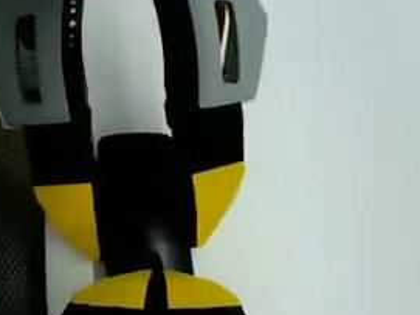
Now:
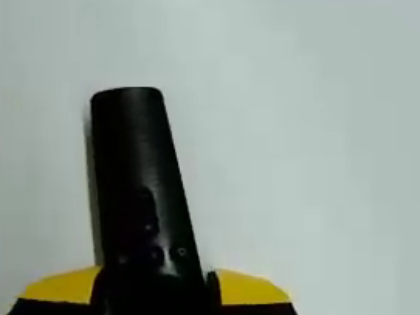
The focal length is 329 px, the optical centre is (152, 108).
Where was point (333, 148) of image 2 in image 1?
[407, 213]
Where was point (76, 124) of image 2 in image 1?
hidden
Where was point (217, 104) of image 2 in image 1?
[333, 161]
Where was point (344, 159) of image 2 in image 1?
[413, 224]
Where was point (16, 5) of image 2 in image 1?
out of view
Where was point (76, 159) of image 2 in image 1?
hidden
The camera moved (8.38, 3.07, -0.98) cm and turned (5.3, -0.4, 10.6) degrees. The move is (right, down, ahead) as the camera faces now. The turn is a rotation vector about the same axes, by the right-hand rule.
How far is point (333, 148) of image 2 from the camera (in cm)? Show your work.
In image 1: (407, 213)
Lens distortion: too large to triangulate
Estimated depth ~ 17.0 cm
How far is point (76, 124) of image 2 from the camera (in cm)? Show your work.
In image 1: hidden, so can't triangulate
Estimated depth ~ 18.8 cm
